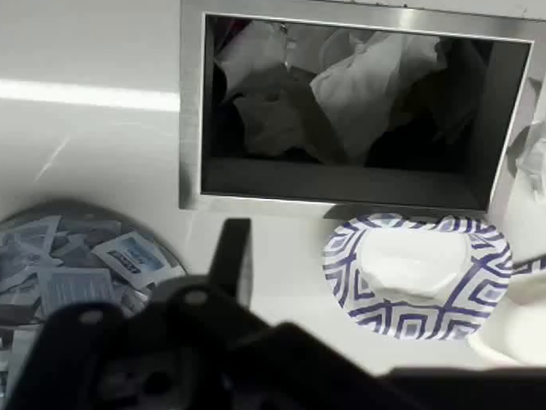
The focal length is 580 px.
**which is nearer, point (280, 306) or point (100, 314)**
point (100, 314)

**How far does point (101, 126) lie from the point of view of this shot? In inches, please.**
18.9

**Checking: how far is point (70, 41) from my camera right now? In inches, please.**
17.5

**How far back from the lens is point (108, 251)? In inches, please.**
18.5

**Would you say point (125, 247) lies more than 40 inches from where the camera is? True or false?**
False

